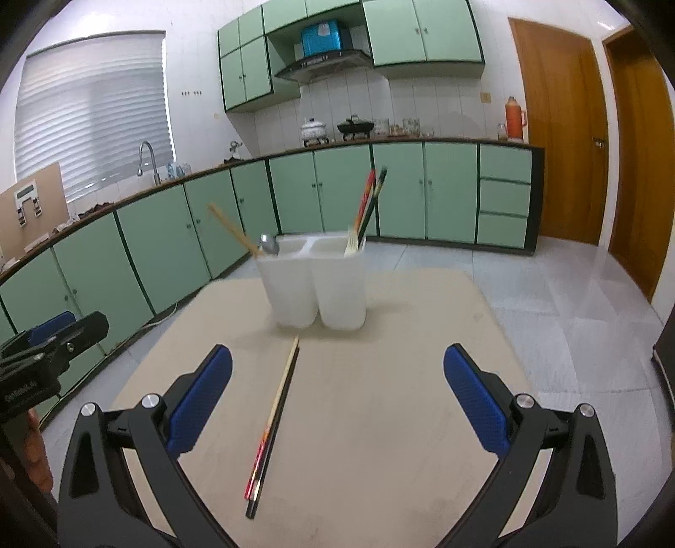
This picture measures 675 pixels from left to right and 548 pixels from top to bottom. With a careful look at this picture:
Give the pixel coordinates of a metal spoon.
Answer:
(269, 245)

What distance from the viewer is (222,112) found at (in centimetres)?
200.0

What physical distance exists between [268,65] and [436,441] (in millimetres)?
2537

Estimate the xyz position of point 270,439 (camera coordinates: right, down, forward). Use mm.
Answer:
(-71, 168, 222)

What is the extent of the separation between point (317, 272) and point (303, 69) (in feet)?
6.750

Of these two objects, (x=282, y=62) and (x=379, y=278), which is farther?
(x=282, y=62)

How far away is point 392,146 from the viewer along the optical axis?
5.084ft

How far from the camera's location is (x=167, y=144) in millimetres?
1582

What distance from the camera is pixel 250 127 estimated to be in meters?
2.372

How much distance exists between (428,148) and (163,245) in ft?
5.750

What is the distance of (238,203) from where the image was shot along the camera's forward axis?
180.4 cm

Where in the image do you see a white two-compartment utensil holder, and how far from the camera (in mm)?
(317, 283), 344 mm

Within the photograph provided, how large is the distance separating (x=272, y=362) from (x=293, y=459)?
0.146 m

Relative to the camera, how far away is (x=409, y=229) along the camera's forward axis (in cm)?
180.1

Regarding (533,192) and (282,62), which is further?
(282,62)

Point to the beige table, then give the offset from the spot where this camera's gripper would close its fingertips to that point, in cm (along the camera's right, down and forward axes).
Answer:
(380,401), offset (4.4, 10.0, 12.8)

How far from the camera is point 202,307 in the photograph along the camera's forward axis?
46.8cm

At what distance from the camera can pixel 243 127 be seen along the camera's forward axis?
89.84 inches

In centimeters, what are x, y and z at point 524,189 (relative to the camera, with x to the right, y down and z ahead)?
(118.9, -55.6, 128.6)

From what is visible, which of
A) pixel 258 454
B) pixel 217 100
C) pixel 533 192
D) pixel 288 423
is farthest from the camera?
pixel 217 100
